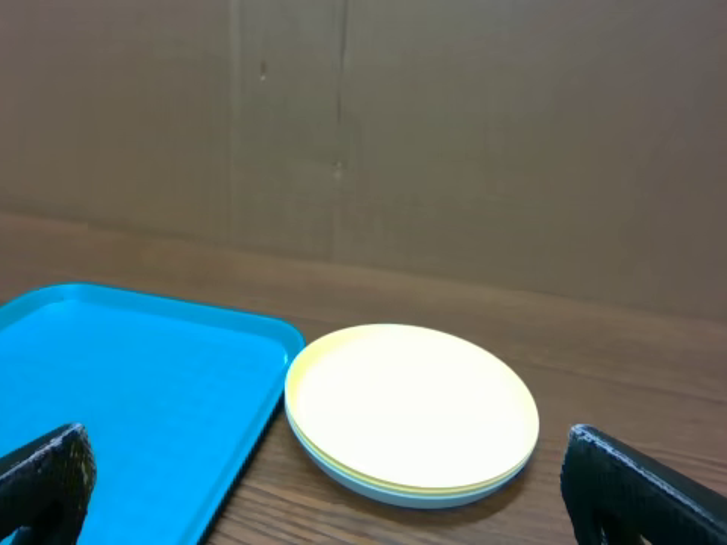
* **the pale yellow top plate at pixel [409, 403] L/R of the fingertips:** right
* **remaining TCP advance to the pale yellow top plate at pixel [409, 403]:** 23.7 cm
